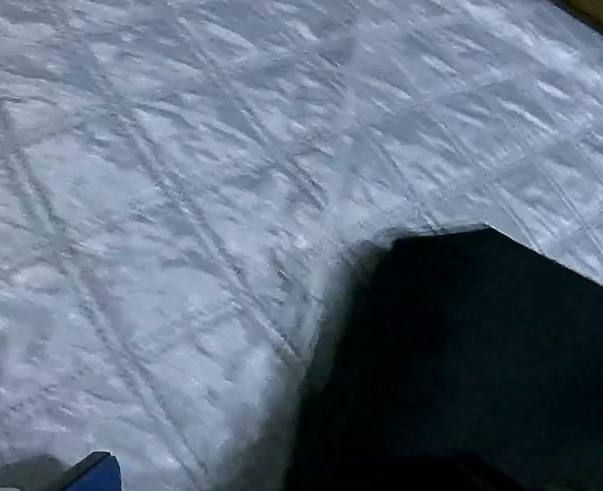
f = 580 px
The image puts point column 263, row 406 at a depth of 0.19 metres.
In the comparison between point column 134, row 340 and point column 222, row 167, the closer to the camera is point column 134, row 340.
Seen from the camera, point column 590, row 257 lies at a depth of 0.29 metres.
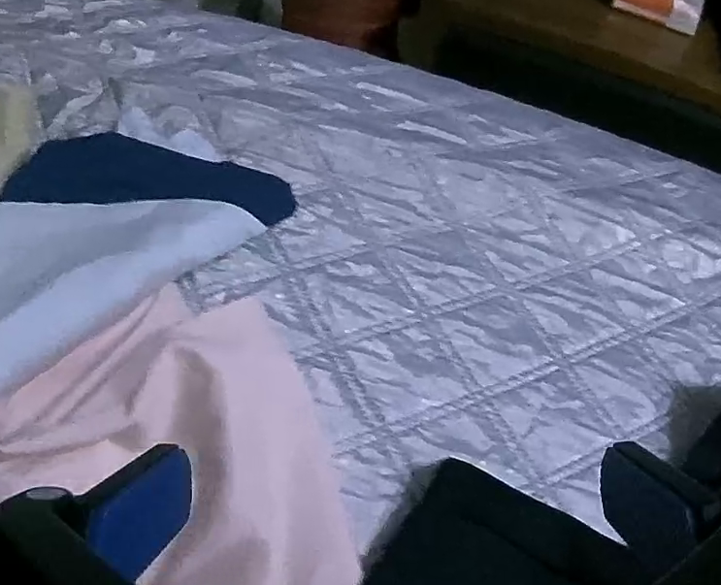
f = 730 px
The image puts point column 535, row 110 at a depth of 0.49 metres.
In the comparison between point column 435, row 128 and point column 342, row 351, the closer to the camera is point column 342, row 351.
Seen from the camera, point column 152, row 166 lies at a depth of 0.36 metres.
